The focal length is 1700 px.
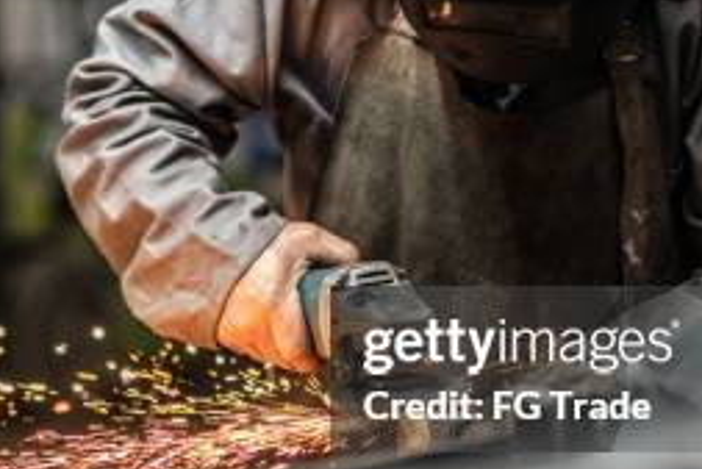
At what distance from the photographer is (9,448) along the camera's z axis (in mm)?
1810

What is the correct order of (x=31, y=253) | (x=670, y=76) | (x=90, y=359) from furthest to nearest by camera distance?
(x=31, y=253) > (x=90, y=359) > (x=670, y=76)

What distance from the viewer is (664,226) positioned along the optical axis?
4.71 ft

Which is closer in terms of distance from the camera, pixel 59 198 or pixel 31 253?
pixel 59 198

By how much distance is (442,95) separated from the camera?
1.42 metres

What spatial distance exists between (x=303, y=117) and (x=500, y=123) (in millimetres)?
247

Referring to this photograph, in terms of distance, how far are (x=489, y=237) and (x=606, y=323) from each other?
232mm

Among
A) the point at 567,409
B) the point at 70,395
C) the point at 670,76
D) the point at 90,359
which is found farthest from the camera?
the point at 90,359

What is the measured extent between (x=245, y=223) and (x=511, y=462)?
40 centimetres

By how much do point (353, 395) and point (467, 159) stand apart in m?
0.27

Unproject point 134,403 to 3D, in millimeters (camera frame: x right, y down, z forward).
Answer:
(-262, 205, 2056)

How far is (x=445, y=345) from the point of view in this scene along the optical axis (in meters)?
1.22

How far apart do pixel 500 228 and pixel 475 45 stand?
0.75 feet

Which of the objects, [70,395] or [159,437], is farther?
[70,395]

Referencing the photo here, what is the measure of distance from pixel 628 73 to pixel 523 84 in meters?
0.09

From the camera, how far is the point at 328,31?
152 cm

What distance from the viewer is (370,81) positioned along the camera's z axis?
1.48 metres

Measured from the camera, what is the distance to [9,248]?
6695 mm

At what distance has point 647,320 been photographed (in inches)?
48.0

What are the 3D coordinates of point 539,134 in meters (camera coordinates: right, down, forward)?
(0.15, -0.08, 1.41)

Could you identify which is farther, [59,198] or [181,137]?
[59,198]

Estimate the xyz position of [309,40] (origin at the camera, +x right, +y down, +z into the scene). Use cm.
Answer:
(-4, -18, 154)

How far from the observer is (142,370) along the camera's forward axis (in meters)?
2.25
